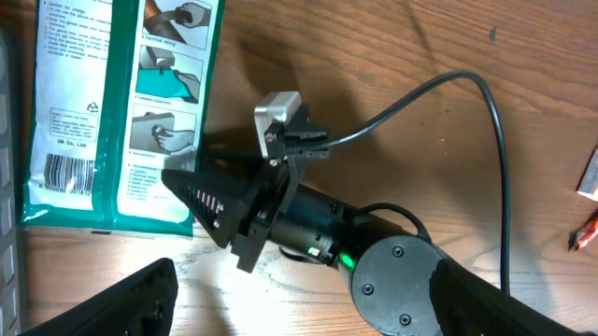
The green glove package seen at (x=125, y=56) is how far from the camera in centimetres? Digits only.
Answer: 25.1
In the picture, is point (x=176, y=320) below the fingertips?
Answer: yes
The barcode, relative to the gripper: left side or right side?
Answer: left
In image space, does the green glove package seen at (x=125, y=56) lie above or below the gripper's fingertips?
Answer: above
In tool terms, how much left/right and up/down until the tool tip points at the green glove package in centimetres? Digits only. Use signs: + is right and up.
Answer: -14.6, 4.6
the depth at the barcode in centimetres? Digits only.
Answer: 25.6
